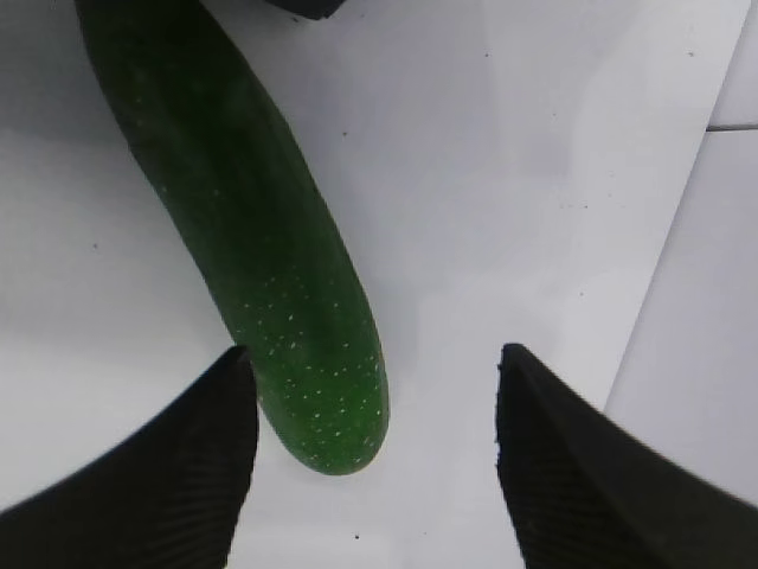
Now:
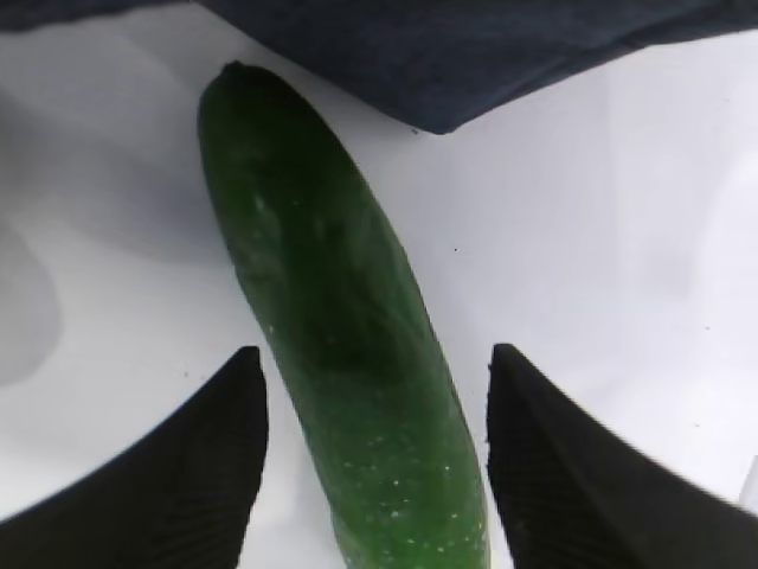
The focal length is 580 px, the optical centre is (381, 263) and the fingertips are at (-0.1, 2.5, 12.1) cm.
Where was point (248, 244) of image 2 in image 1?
[133, 111]
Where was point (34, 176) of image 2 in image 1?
out of view
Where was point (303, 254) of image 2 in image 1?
[185, 117]
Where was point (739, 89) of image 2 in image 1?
out of view
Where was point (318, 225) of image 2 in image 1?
[195, 91]
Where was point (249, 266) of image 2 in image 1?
[137, 133]
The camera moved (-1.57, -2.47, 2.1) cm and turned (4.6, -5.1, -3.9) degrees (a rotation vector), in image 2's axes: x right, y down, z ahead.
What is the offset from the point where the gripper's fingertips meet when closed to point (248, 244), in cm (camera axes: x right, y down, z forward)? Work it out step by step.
In image 1: (133, 111)
Lens distortion: small
With the camera's turn undone = (133, 111) rotated by (-4.6, 5.1, 3.9) degrees = (204, 150)
Parallax in y = 150 - 244 = -94 px
Pixels from centre = 150 - 263 = -113 px
Depth = (focal length · move down - pixels from centre · move ahead) / parallax = (580 · (-2.47) - (-113) · 2.1) / (-94) = (-1432.6 - (-237.3)) / (-94) = -1195.3 / (-94) = 12.7 cm
Right of the camera = (x - centre x) · depth / focal length = (248 - 381) · 12.7 / 580 = -2.9 cm
Down from the camera = (y - centre y) · depth / focal length = (244 - 263) · 12.7 / 580 = -0.4 cm
From the fingertips = (right, down, depth) - fingertips = (-2.9, -0.4, 12.7) - (-0.1, 2.5, 12.1) = (-2.8, -2.9, 0.6) cm
Would closing now pinch that exact spot? no
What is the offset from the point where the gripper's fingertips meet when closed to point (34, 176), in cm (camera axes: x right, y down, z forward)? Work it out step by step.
In image 1: out of view, so can't triangulate
Depth by eye ≈ 13.6 cm
Right of the camera = (x - centre x) · depth / focal length = (34 - 381) · 13.6 / 580 = -8.1 cm
Down from the camera = (y - centre y) · depth / focal length = (176 - 263) · 13.6 / 580 = -2.0 cm
From the fingertips = (right, down, depth) - fingertips = (-8.1, -2.0, 13.6) - (-0.1, 2.5, 12.1) = (-8.0, -4.5, 1.5) cm
Would closing now pinch that exact spot? no
